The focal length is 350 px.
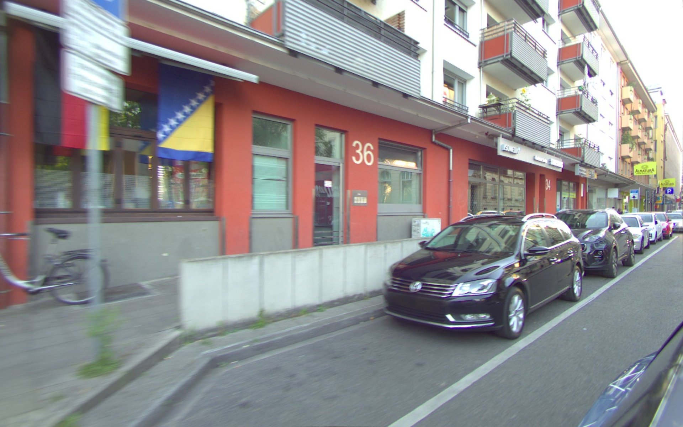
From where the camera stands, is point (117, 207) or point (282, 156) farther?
point (282, 156)

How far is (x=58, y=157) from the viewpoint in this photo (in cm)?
931

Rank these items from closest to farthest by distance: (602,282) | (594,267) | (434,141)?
(602,282), (594,267), (434,141)

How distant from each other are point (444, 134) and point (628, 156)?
37.1m

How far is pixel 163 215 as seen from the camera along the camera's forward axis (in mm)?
6199

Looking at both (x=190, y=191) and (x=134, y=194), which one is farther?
(x=190, y=191)

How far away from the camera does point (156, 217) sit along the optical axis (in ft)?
19.6

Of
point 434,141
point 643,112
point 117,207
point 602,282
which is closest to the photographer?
point 117,207

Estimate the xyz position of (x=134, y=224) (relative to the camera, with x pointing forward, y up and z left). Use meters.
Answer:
(5.77, -0.23, 3.30)

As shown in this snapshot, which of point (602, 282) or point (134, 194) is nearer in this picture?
point (134, 194)

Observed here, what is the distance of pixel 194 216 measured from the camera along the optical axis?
6.42 meters

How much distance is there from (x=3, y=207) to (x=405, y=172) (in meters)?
9.97

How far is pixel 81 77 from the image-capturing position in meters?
2.56

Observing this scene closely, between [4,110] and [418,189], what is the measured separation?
390 inches

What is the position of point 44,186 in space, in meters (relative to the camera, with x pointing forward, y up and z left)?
(5.19, 0.33, 4.29)

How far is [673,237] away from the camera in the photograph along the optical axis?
1925 cm

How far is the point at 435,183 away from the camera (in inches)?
461

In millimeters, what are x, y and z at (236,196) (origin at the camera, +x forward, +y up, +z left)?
(6828, 236, 1951)

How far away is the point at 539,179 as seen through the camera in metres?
18.6

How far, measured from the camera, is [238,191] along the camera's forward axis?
6.85m

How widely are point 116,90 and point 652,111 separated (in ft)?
220

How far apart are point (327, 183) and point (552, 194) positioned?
16952 mm

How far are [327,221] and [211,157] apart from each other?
4748 millimetres
